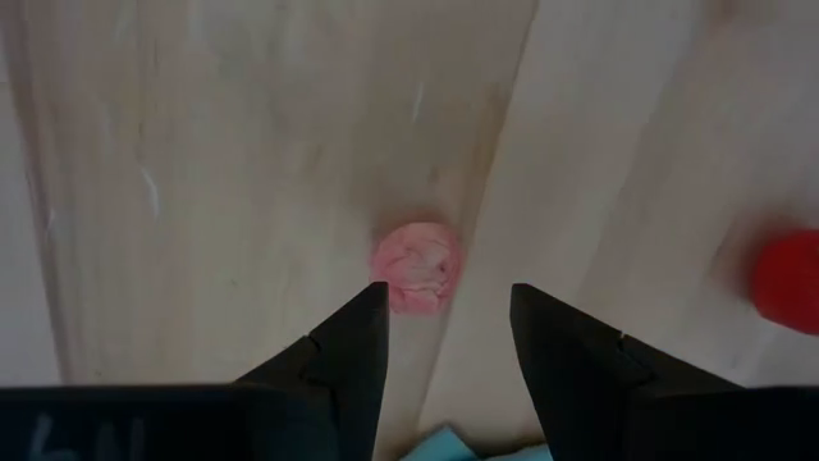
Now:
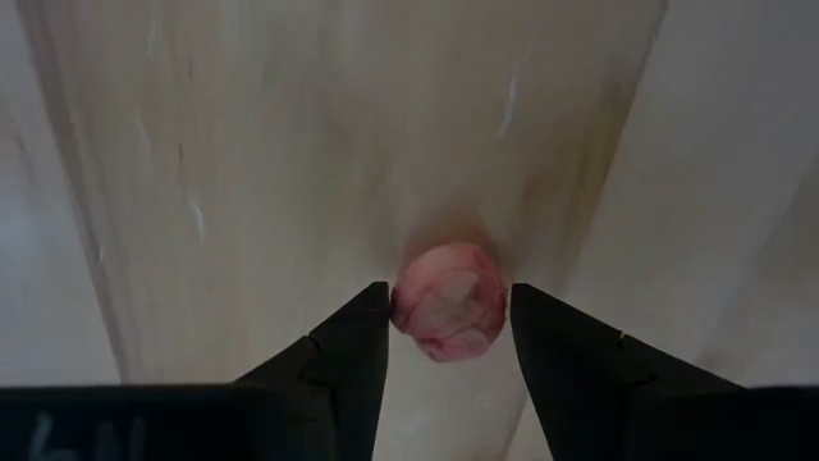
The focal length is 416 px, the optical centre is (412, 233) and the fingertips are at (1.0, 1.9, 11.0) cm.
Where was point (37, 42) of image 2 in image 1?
[12, 31]
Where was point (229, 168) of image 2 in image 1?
[185, 147]
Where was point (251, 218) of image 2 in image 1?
[202, 194]
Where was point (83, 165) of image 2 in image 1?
[44, 141]
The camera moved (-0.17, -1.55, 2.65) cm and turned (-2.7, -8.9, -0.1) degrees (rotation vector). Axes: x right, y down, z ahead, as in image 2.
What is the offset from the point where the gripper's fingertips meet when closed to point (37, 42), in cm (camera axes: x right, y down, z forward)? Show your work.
Same point in image 1: (12, 31)
Lens distortion: small
Without the rotation = (12, 31) rotated by (2.7, 8.9, 0.1) degrees = (114, 32)
Shift in x = 114 - 37 = 77 px
Pixels from centre = 114 - 412 = -298 px
Depth = (focal length * move right - pixels from centre * move ahead) / shift = (416 * (-0.17) - (-298) * 2.65) / 77 = (-70.72 - (-789.7)) / 77 = 718.98 / 77 = 9.3 cm
Right of the camera = (x - centre x) * depth / focal length = (37 - 412) * 9.3 / 416 = -8.4 cm
Down from the camera = (y - centre y) * depth / focal length = (42 - 233) * 9.3 / 416 = -4.3 cm
From the fingertips = (right, down, depth) - fingertips = (-8.4, -4.3, 9.3) - (1.0, 1.9, 11.0) = (-9.4, -6.2, -1.7) cm
Between the fingers? no
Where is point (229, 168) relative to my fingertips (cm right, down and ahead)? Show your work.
Same point in image 1: (185, 147)
Lens distortion: small
Without the rotation = (185, 147) rotated by (2.7, 8.9, 0.1) degrees = (261, 133)
Shift in y = 133 - 168 = -35 px
Pixels from centre = 133 - 233 = -100 px
Depth = (focal length * move down - pixels from centre * move ahead) / shift = (416 * (-1.55) - (-100) * 2.65) / (-35) = (-644.8 - (-265)) / (-35) = -379.8 / (-35) = 10.9 cm
Right of the camera = (x - centre x) * depth / focal length = (229 - 412) * 10.9 / 416 = -4.8 cm
Down from the camera = (y - centre y) * depth / focal length = (168 - 233) * 10.9 / 416 = -1.7 cm
From the fingertips = (right, down, depth) - fingertips = (-4.8, -1.7, 10.9) - (1.0, 1.9, 11.0) = (-5.8, -3.6, -0.1) cm
Between the fingers? no
